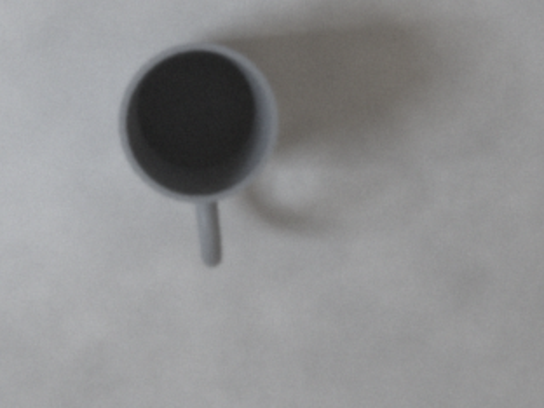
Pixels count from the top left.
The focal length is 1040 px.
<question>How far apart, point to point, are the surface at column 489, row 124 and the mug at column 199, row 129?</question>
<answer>5.8 in</answer>
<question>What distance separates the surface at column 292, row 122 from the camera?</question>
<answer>21.1 in</answer>
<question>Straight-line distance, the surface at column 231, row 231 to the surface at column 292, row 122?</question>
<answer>2.5 in</answer>
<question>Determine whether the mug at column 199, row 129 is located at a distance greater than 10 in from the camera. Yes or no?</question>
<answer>yes</answer>
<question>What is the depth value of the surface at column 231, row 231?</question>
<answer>21.3 in</answer>
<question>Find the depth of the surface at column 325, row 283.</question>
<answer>21.6 in</answer>
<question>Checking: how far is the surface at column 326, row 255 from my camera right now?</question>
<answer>21.6 in</answer>
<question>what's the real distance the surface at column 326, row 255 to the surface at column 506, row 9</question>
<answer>5.9 in</answer>
